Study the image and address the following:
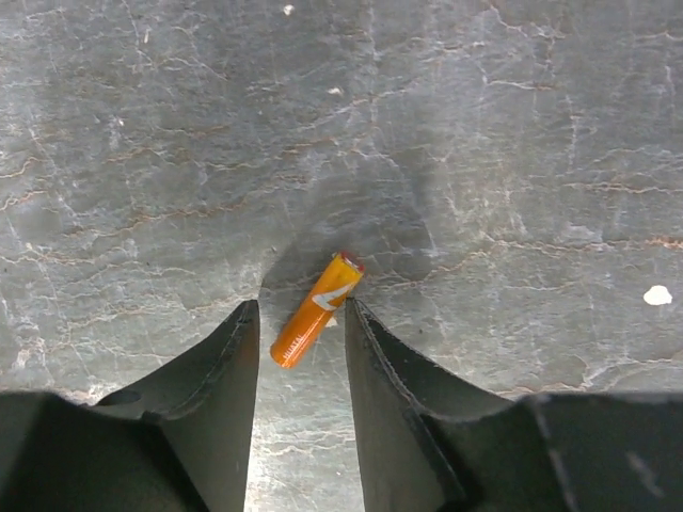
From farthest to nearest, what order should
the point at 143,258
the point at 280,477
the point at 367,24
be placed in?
the point at 280,477
the point at 143,258
the point at 367,24

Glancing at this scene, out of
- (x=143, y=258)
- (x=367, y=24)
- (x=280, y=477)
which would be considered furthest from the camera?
(x=280, y=477)

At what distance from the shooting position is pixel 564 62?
0.13m

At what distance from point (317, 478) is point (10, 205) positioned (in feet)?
0.50

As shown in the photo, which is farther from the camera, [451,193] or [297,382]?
[297,382]

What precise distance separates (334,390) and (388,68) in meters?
0.11

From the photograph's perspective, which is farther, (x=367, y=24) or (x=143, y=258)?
(x=143, y=258)

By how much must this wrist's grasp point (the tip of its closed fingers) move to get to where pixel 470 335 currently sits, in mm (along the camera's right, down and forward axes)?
(54, 8, 3)

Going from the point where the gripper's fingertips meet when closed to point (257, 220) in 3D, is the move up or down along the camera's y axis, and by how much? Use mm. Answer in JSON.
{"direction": "up", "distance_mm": 29}

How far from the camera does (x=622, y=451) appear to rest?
0.03 metres

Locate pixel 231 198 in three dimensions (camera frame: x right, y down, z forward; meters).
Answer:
(-0.036, -0.019, 0.147)

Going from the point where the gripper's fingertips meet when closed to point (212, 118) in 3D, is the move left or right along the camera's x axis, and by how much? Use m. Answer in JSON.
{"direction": "left", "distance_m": 0.027}

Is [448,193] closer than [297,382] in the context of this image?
Yes

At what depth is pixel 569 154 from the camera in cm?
13.4

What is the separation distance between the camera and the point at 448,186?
0.457ft

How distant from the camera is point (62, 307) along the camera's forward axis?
0.545ft

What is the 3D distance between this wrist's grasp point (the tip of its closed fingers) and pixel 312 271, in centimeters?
1.3

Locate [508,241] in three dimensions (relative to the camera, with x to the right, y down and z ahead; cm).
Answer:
(5.0, -0.4, 14.2)

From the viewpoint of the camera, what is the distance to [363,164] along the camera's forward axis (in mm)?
140

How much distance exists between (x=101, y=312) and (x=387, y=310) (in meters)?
0.10

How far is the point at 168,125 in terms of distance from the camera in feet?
0.47

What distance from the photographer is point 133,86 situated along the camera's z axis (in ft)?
0.46

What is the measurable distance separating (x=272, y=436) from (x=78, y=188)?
11.4 centimetres

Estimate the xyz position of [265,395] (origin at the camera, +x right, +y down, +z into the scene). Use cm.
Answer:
(-2.8, 5.1, 16.7)

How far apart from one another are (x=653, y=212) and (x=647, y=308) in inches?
1.15

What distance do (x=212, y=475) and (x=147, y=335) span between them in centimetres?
11.1

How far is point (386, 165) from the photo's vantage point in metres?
0.14
